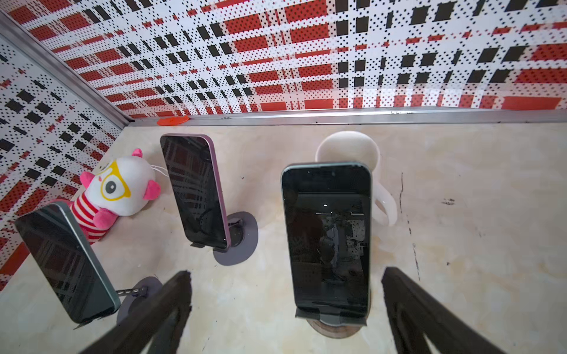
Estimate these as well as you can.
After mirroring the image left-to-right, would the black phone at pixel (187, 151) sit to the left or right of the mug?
Right
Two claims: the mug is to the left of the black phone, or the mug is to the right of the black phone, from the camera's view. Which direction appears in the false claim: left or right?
Left
